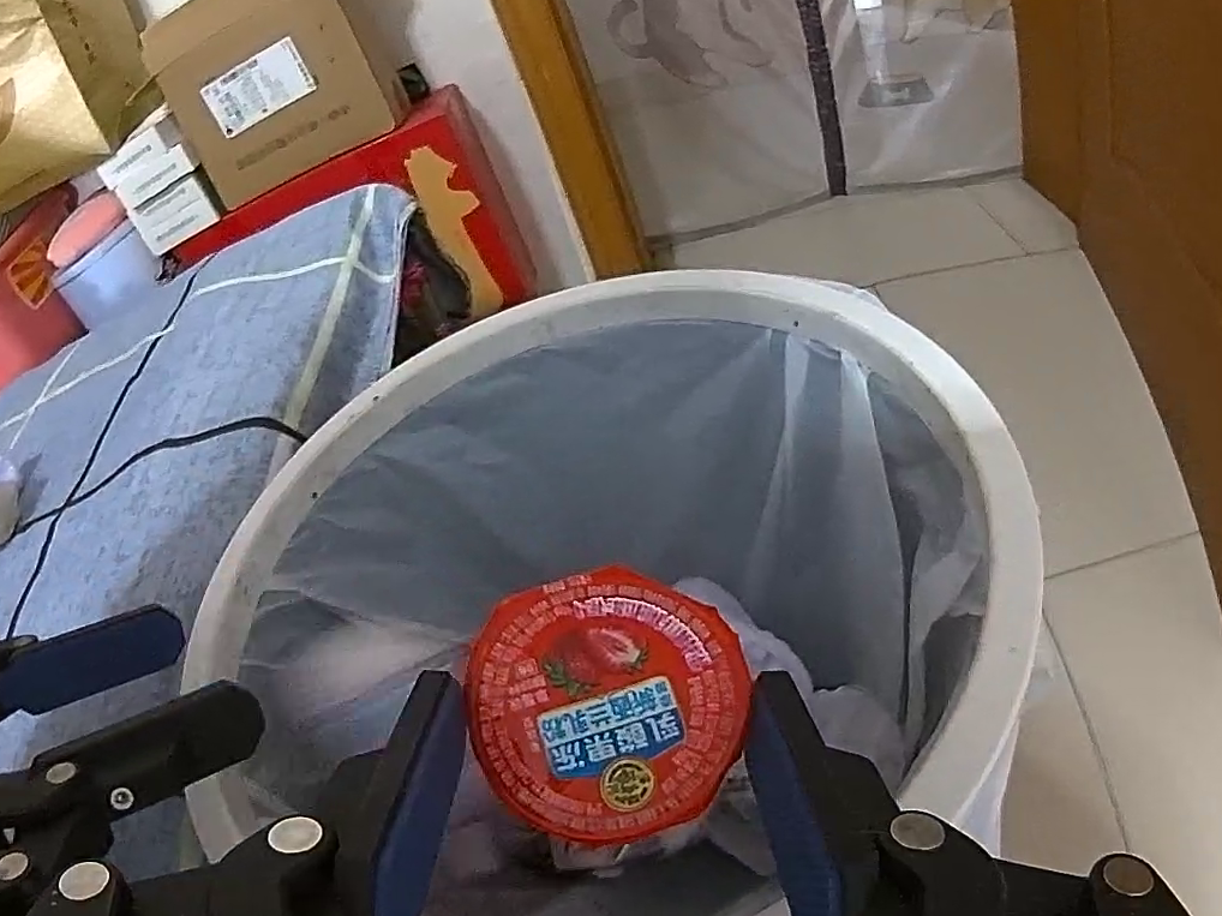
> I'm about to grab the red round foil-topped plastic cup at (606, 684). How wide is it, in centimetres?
4.6
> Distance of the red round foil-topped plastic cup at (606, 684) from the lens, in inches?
4.6
